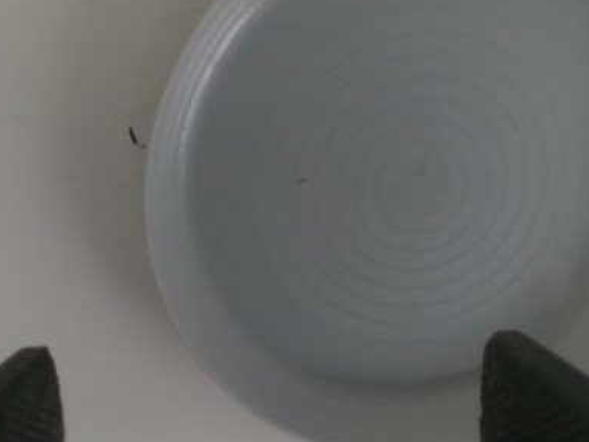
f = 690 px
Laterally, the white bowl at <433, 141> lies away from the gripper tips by 0.056 m to the right.
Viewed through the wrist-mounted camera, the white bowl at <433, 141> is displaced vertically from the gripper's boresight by 0.014 m up.
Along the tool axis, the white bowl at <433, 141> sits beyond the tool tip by 0.122 m.
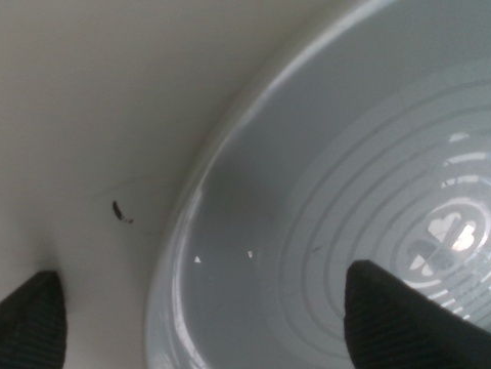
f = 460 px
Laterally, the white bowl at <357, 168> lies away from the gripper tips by 0.038 m to the right.
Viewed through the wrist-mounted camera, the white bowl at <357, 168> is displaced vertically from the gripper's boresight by 0.034 m up.
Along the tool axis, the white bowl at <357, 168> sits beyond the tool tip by 0.011 m.
